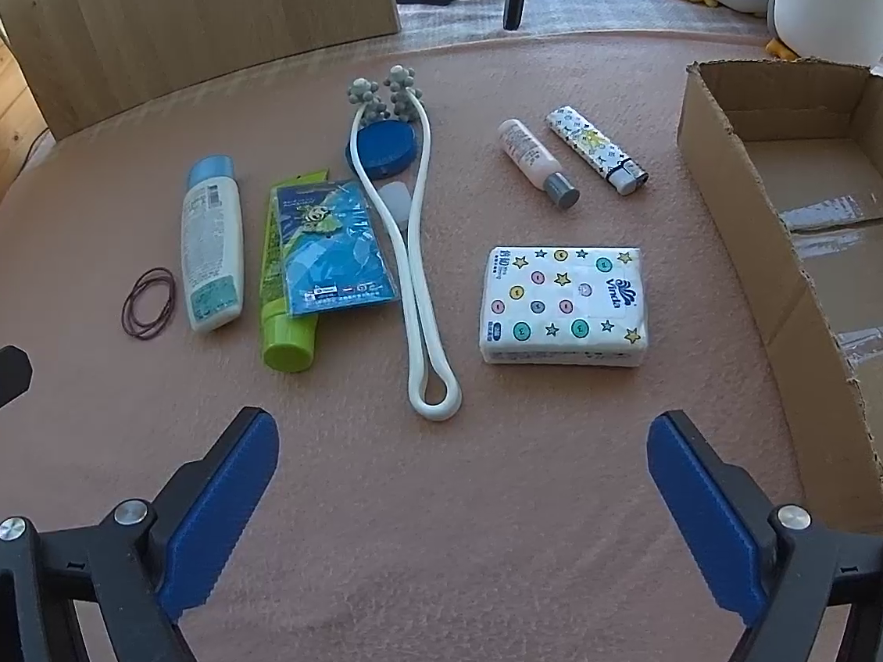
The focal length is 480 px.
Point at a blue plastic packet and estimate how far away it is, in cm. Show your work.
Location: (334, 263)
Edge pixels: (282, 252), (375, 237)
Size in pixels = √((375 − 282)² + (252 − 237)²) = 94 px
Physical size ≈ 5.5 cm
Distance from the camera = focal length × physical size ÷ size in pixels = 480 × 5.5 ÷ 94 = 28.1 cm
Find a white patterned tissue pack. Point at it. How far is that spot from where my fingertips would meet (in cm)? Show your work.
Where the fingertips would meet: at (464, 412), depth ≈ 12.9 cm
White patterned tissue pack: at (555, 305), depth ≈ 21.2 cm
Ahead = object depth − fingertip depth = 21.2 − 12.9 = 8.3 cm
Right of the fingertips ≈ 4.1 cm
Down from the fingertips ≈ -2.5 cm
Straight-line distance = √(ahead² + right² + down²) = √(8.3² + 4.1² + (-2.5)²) = 9.6 cm
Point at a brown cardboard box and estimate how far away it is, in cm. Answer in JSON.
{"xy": [794, 167], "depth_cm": 26.0}
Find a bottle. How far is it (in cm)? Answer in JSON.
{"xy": [538, 164], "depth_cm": 27.5}
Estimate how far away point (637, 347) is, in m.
0.198
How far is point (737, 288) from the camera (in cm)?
22.8
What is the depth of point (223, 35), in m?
0.431
